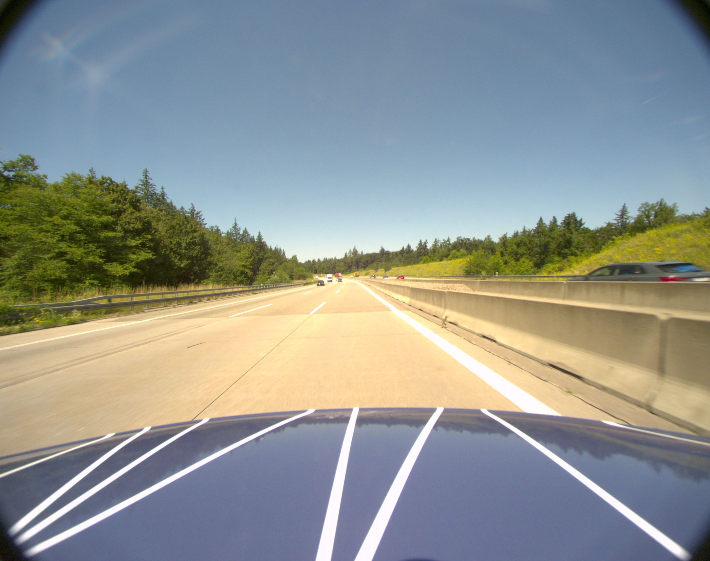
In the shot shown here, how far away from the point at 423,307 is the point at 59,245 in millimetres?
26315

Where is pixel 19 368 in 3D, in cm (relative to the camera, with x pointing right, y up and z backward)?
(-737, -187, -545)

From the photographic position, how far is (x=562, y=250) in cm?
7181

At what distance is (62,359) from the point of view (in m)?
6.10

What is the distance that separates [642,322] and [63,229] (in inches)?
1297

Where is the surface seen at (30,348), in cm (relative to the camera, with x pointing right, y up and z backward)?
(-967, -193, -740)

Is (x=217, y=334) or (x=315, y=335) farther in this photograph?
(x=217, y=334)

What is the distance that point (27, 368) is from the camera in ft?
17.9

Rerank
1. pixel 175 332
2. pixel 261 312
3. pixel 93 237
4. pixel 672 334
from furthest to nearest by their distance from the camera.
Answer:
pixel 93 237 → pixel 261 312 → pixel 175 332 → pixel 672 334

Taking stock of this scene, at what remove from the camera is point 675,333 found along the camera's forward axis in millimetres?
5523

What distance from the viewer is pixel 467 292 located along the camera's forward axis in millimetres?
15322

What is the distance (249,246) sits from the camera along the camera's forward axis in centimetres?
6289

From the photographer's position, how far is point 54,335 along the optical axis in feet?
30.6

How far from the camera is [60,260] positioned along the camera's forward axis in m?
18.3

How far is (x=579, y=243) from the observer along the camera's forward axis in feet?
231

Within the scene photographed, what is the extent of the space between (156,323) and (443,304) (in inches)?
503

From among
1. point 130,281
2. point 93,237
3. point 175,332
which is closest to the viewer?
point 175,332

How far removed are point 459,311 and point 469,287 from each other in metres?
9.40

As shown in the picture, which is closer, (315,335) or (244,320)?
(315,335)

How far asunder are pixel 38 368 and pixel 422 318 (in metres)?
10.9

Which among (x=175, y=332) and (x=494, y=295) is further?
(x=494, y=295)

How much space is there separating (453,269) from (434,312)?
68561mm

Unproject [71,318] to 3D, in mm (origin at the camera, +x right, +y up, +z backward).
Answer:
(-12936, -1609, -11334)
